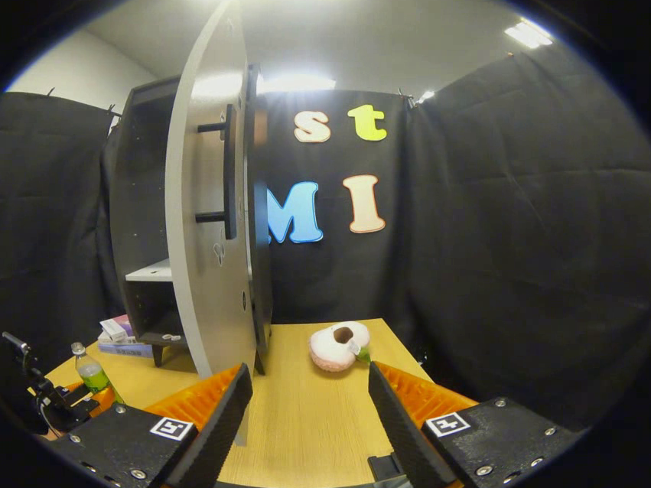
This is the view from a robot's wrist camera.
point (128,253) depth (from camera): 0.48 m.
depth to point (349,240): 1.00 m.
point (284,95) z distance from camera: 1.01 m.
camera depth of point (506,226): 0.61 m.
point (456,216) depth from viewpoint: 0.80 m.
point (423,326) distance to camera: 0.91 m.
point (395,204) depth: 1.02 m.
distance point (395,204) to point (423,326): 0.60 m.
